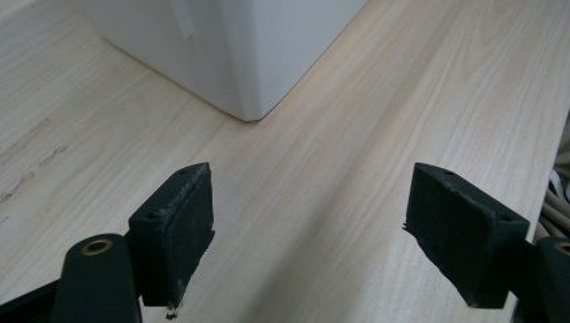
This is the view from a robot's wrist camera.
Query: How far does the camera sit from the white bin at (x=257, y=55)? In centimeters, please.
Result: About 13.7 cm.
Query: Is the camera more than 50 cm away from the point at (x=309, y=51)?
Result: Nope.
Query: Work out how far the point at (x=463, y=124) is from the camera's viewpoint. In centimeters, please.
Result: About 19.7 cm.
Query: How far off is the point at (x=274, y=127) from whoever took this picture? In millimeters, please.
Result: About 193 mm.
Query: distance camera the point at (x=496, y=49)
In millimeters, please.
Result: About 227 mm.
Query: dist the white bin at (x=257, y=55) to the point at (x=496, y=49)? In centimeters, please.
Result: About 20.5 cm.
